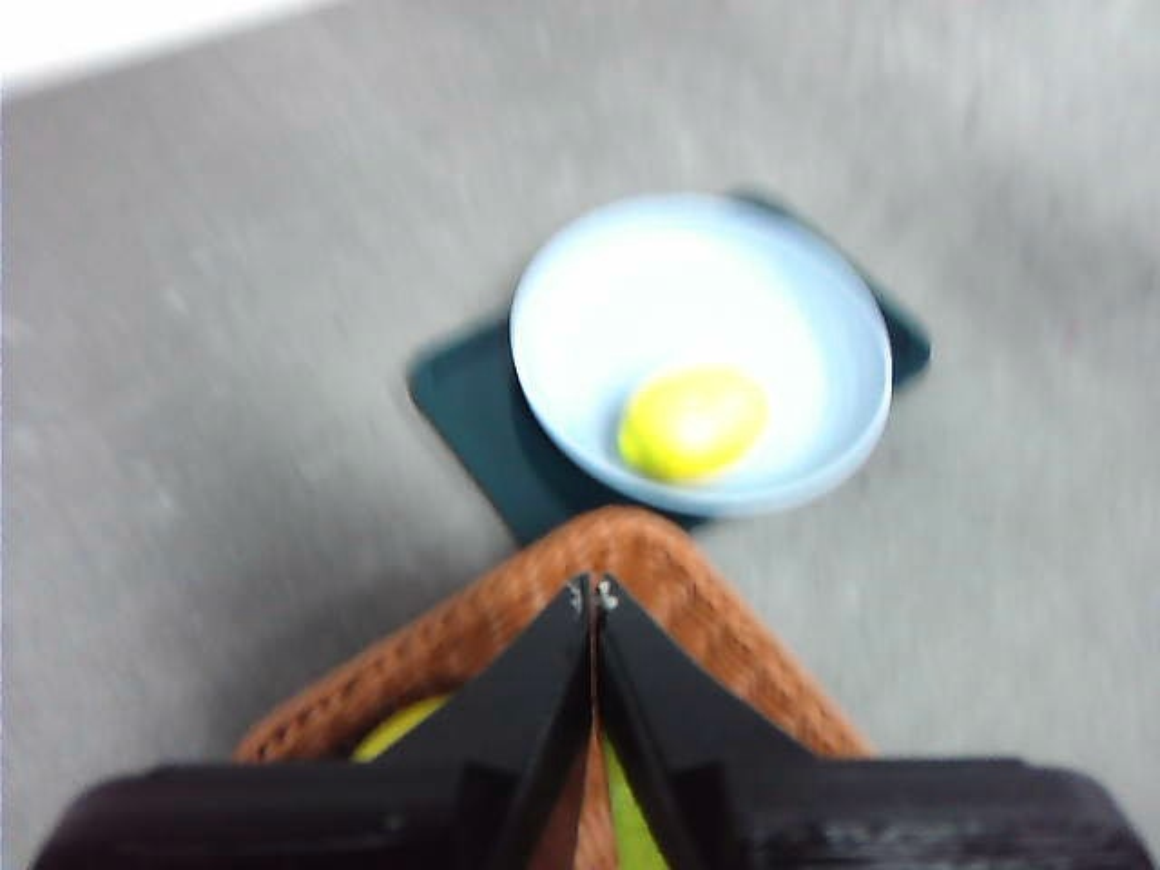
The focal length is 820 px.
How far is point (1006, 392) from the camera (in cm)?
48.2
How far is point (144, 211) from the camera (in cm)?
50.5
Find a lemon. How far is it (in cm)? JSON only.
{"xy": [693, 419], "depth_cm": 38.0}
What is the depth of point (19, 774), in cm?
33.1
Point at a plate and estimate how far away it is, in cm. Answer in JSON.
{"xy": [599, 307], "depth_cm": 48.0}
